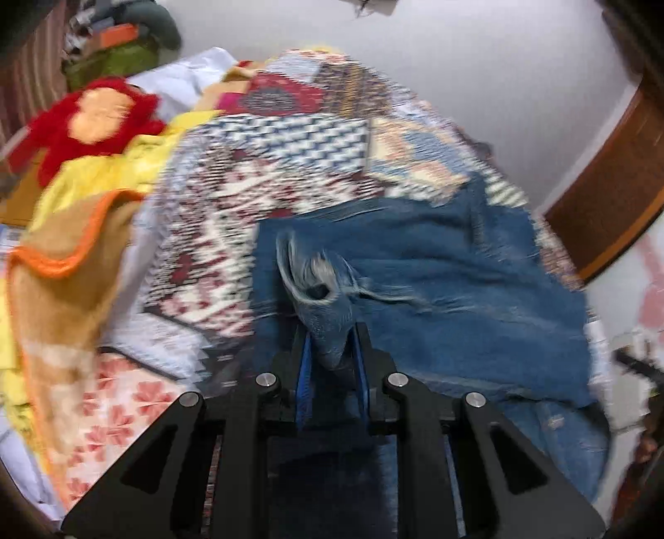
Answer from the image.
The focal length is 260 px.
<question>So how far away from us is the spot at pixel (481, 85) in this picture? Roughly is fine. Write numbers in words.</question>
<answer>One hundred three centimetres.</answer>
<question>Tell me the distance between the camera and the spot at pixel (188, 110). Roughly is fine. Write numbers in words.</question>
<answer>Forty-six centimetres.</answer>
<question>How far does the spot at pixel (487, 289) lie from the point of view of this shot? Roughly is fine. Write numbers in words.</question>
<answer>Twenty-three centimetres.</answer>
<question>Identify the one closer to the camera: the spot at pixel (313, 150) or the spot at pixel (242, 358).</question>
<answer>The spot at pixel (242, 358).</answer>
